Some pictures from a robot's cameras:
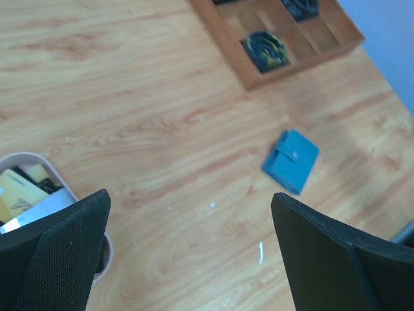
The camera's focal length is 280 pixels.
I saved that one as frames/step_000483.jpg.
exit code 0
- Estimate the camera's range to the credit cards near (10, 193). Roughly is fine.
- 33 centimetres
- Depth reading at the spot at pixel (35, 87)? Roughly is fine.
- 42 centimetres
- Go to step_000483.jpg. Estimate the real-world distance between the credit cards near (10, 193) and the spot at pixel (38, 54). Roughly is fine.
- 24 centimetres
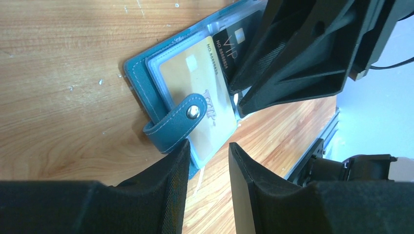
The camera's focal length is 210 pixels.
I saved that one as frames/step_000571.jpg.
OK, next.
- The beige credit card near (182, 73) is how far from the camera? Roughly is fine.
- 14 centimetres
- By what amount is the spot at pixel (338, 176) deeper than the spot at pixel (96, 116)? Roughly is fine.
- 27 centimetres
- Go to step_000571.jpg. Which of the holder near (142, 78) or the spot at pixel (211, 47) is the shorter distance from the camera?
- The holder near (142, 78)
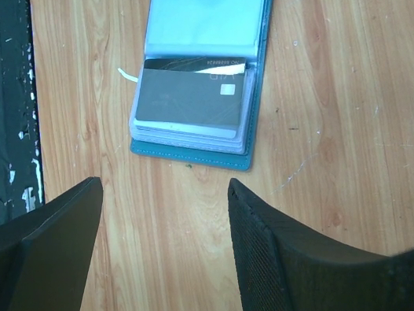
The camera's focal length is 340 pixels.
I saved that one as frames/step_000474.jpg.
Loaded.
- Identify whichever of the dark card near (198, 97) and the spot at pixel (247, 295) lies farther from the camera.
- The dark card near (198, 97)
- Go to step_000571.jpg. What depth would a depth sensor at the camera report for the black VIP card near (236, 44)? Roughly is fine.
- 18 centimetres
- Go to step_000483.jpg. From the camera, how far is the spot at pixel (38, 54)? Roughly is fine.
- 44 centimetres
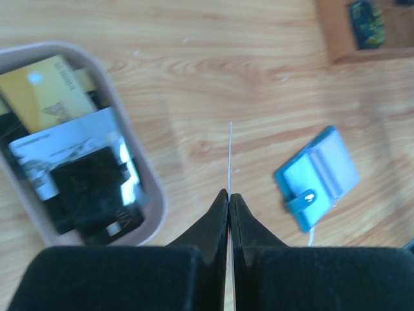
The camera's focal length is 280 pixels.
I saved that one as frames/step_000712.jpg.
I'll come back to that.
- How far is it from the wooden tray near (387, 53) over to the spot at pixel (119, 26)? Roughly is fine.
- 48 centimetres
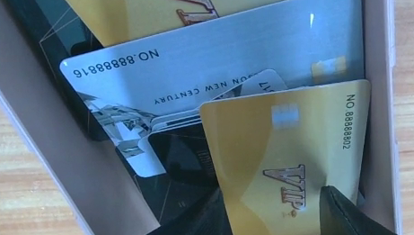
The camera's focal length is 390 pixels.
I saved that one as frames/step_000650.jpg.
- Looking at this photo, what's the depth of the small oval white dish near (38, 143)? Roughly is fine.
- 11 centimetres
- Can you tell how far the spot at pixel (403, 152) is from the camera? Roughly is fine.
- 16 centimetres
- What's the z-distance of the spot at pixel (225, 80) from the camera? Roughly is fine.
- 12 centimetres
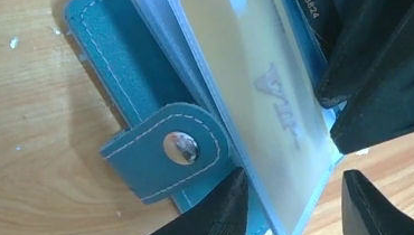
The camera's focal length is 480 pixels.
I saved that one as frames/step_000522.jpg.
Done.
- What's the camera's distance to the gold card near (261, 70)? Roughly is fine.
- 16 centimetres
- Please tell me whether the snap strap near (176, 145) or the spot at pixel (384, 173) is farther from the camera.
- The spot at pixel (384, 173)
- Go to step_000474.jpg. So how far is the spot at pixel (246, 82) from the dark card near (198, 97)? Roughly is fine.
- 4 centimetres
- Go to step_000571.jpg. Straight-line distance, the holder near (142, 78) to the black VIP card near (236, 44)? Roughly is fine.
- 9 centimetres
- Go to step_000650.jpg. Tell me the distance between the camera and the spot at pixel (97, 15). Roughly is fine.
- 11 centimetres
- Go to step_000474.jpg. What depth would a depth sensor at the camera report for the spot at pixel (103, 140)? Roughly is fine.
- 31 centimetres
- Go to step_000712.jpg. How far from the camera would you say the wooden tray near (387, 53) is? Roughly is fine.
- 50 centimetres
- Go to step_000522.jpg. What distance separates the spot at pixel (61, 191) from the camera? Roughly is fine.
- 15 centimetres
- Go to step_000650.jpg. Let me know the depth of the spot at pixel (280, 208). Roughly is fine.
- 15 centimetres
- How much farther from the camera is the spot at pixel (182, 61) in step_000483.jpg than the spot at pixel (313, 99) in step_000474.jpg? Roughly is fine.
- 27 centimetres
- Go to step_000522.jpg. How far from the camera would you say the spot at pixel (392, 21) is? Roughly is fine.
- 16 centimetres
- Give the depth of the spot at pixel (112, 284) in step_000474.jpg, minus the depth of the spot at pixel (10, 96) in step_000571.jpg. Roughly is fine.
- 21 centimetres
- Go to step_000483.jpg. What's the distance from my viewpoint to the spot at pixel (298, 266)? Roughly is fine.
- 11 centimetres
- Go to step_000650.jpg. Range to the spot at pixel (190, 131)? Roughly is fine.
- 13 centimetres
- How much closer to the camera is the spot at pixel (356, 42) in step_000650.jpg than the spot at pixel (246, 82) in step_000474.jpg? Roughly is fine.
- 15 centimetres
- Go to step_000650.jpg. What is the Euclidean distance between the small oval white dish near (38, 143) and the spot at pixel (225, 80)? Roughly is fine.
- 5 centimetres
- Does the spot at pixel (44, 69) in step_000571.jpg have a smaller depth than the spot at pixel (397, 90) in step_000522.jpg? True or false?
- True
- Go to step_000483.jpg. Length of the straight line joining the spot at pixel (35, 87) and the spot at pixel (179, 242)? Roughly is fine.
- 32 centimetres
